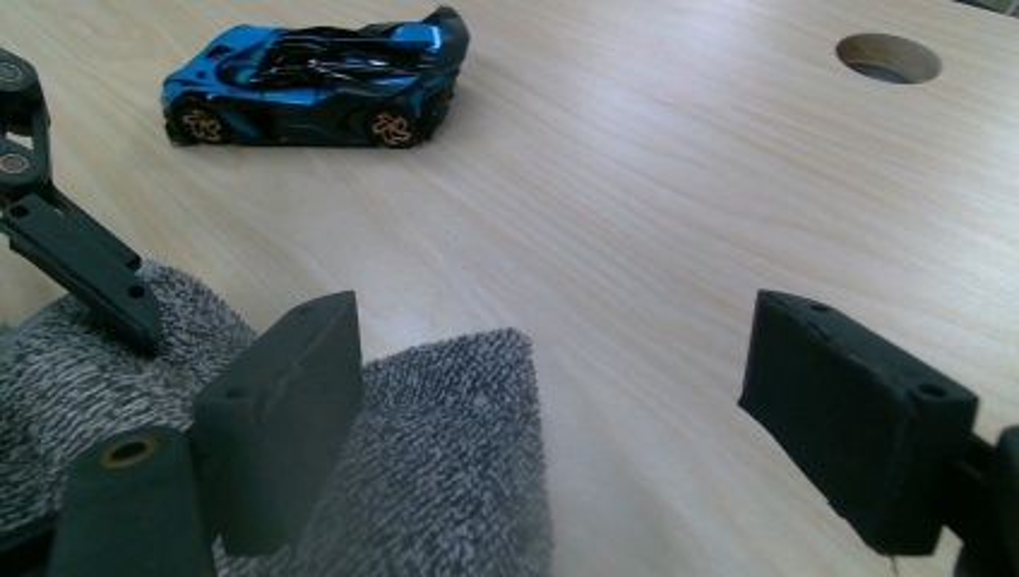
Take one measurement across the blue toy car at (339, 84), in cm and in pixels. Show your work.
True span ≈ 13.5 cm
Edge pixels: (161, 100), (458, 75)
Span in the image = √((458 - 161)² + (100 - 75)²) = 298 px
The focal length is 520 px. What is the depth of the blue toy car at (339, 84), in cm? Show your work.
Depth = focal length · true span / span in the image = 520 · 13.5 / 298 = 23.6 cm
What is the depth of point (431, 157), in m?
0.235
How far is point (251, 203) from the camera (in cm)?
22.2
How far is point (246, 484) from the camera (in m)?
0.057
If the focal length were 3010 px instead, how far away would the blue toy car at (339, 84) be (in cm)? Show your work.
Depth = focal length · true span / span in the image = 3010 · 13.5 / 298 = 136.4 cm
